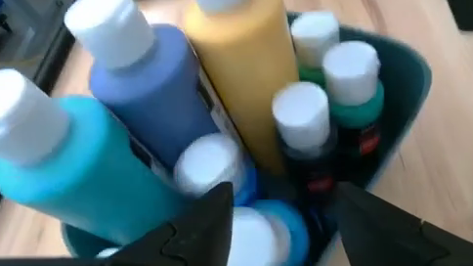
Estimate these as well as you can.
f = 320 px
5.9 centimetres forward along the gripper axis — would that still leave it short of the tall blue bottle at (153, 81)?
nope
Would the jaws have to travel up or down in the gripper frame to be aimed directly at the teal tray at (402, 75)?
up
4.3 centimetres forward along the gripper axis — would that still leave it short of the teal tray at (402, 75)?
yep
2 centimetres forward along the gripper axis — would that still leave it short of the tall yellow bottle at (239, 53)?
yep
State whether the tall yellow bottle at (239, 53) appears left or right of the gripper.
left
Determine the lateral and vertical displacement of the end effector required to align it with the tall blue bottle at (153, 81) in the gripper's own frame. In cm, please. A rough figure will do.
left by 5 centimetres, then up by 4 centimetres
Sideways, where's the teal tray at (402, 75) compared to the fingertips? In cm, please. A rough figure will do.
right by 7 centimetres
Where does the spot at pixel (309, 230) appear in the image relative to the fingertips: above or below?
below
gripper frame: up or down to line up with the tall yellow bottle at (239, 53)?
up
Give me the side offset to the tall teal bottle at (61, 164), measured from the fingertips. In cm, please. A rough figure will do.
left by 8 centimetres
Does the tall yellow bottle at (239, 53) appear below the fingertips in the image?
nope
